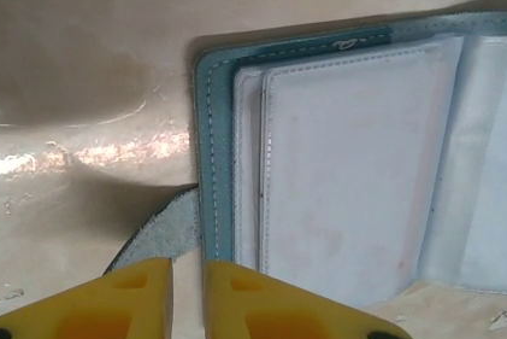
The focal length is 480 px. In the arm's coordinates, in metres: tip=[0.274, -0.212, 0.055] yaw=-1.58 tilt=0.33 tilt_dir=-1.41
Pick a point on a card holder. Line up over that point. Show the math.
Card holder: at (214, 123)
Going straight down, the gripper lands at: (140, 175)
Offset right in the picture ≈ 0.020 m
Offset up in the picture ≈ 0.015 m
Picture right, in the arm's axes = (cos(yaw), sin(yaw)) = (cos(-1.58), sin(-1.58)) = (-0.009, -1.000)
Picture up, in the arm's axes = (-sin(yaw), cos(yaw)) = (1.000, -0.009)
Move = offset right × picture right + offset up × picture up = 0.020 × (-0.009, -1.000) + 0.015 × (1.000, -0.009) = (0.015, -0.020) m
Target = tip + move = (0.274, -0.212) + (0.015, -0.020) = (0.289, -0.232) m
Length of the move = √(0.015² + (-0.020)²) = 0.025 m
Lined up before the move (within 0.02 m)? 0.025 ≥ 0.02, so no
